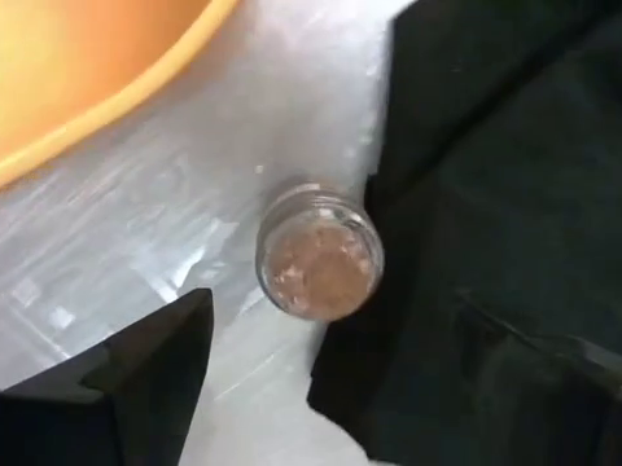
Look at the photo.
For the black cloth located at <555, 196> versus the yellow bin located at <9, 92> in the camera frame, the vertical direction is down.
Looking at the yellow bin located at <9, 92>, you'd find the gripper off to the right in this shot.
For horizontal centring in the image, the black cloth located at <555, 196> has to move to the left.
